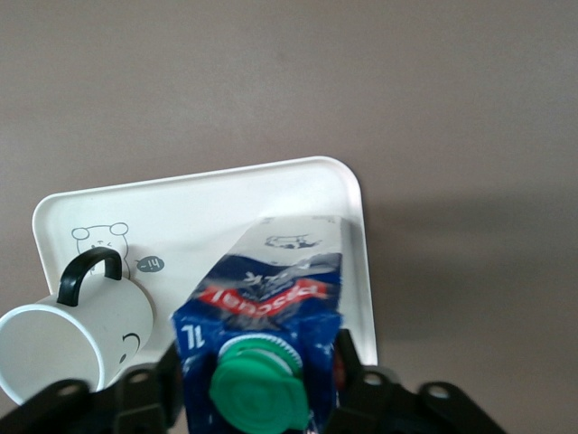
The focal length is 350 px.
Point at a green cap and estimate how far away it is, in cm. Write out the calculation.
Pixel: (257, 389)
Opposite edges: (210, 392), (301, 378)
Size in pixels = sqrt((301 - 210)^2 + (392 - 378)^2) = 92 px
Real size ≈ 3.1 cm
Distance = focal length * real size / size in pixels = 350 * 3.1 / 92 = 11.8 cm
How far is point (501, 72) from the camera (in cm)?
26.5
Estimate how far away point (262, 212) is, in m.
0.299
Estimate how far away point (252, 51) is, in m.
0.281
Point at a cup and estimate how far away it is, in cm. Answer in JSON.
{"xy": [57, 338], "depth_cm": 30.4}
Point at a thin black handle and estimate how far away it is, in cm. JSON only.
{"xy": [70, 280], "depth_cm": 25.2}
